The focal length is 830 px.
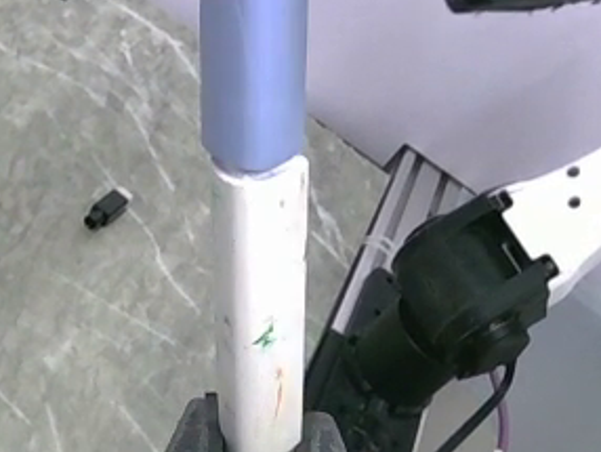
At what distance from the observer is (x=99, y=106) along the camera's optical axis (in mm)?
597

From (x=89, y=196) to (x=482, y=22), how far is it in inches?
14.43

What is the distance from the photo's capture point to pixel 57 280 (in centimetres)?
47.4

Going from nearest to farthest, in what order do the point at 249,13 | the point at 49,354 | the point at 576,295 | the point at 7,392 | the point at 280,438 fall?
the point at 249,13
the point at 280,438
the point at 7,392
the point at 49,354
the point at 576,295

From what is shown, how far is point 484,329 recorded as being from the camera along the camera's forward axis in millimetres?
443

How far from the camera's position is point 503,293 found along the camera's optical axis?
1.444ft

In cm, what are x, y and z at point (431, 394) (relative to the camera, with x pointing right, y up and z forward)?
(8.4, -10.8, 51.8)

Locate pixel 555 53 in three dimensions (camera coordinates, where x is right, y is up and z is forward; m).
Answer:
(0.213, 0.142, 0.704)

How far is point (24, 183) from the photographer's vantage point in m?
0.510

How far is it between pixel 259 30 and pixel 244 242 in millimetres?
25

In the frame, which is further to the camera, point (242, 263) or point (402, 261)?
point (402, 261)

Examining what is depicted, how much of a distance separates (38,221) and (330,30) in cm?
35.1

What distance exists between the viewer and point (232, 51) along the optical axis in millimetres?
93

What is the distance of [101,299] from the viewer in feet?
1.581

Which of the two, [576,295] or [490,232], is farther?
[576,295]

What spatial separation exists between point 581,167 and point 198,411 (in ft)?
1.215

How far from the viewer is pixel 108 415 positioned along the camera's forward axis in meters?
0.431

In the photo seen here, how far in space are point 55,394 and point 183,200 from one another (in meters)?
0.191

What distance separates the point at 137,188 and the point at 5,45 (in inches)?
5.52

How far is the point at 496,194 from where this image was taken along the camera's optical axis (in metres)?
0.462

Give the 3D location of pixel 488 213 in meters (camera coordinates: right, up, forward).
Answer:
(0.104, 0.006, 0.460)

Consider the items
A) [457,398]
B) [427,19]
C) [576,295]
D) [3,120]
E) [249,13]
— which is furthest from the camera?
[576,295]

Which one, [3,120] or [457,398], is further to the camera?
[457,398]
